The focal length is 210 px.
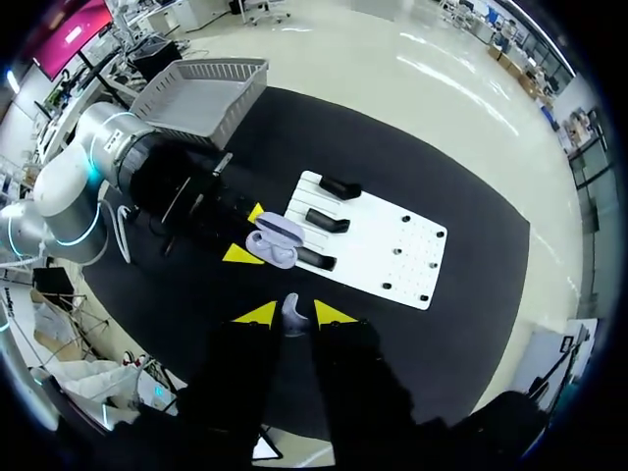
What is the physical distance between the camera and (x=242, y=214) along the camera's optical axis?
19.5 cm

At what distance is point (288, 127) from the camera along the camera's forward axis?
1.260ft

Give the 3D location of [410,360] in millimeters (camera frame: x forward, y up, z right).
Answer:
(289, -244, 201)

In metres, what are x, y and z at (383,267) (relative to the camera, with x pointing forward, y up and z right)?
(0.320, -0.063, 0.133)

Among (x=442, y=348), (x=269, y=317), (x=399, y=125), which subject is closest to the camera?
(x=269, y=317)

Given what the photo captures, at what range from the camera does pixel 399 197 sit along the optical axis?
0.350 meters

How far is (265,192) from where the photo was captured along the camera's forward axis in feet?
1.161

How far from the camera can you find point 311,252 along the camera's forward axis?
309 mm

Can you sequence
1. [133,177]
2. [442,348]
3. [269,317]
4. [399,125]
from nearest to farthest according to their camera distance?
[269,317], [133,177], [442,348], [399,125]

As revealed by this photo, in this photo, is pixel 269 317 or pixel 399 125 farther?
pixel 399 125

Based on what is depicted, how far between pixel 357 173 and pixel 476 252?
0.313m

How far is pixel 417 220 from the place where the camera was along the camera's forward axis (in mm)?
335

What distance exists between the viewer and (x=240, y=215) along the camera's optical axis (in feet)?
0.642

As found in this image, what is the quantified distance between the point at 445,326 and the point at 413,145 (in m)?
0.379

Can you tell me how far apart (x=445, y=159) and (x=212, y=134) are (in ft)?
1.601

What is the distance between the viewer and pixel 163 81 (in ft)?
1.237

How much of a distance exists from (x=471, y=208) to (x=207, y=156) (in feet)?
1.897

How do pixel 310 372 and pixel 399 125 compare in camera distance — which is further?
pixel 399 125

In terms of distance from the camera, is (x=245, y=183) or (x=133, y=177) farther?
(x=245, y=183)

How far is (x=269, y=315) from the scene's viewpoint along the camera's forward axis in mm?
94

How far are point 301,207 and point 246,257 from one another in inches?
6.72

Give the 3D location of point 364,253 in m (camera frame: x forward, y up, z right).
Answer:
(0.325, -0.040, 0.101)

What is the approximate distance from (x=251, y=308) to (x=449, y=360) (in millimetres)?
416
